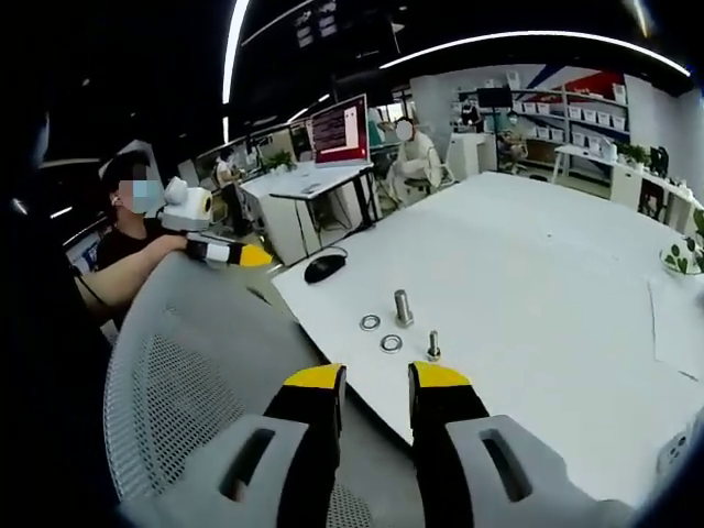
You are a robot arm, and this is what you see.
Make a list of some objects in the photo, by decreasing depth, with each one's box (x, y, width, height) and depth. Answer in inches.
1. white desk: [446, 133, 51, 49]; 127.2 in
2. green potted plant: [262, 150, 34, 22]; 115.4 in
3. white desk: [241, 162, 131, 103]; 76.6 in
4. computer monitor: [311, 95, 59, 70]; 29.6 in
5. black computer mouse: [304, 254, 42, 30]; 21.5 in
6. metal washer: [360, 315, 21, 16]; 15.8 in
7. metal bolt: [394, 289, 20, 39]; 14.4 in
8. metal washer: [380, 334, 23, 20]; 13.9 in
9. metal bolt: [428, 330, 13, 32]; 11.9 in

